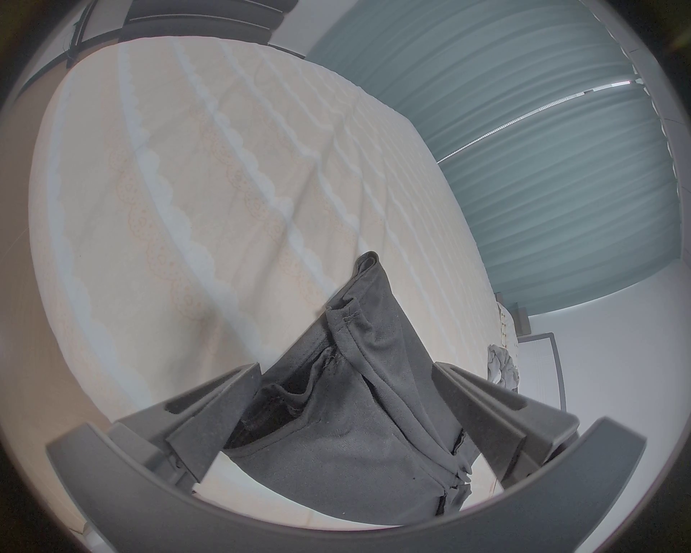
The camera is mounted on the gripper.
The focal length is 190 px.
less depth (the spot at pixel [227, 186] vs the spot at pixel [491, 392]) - The spot at pixel [491, 392]
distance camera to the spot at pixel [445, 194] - 72.4 cm
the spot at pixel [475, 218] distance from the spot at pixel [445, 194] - 92.2 cm
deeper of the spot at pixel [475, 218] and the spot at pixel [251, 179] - The spot at pixel [475, 218]
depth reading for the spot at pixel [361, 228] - 21.9 cm
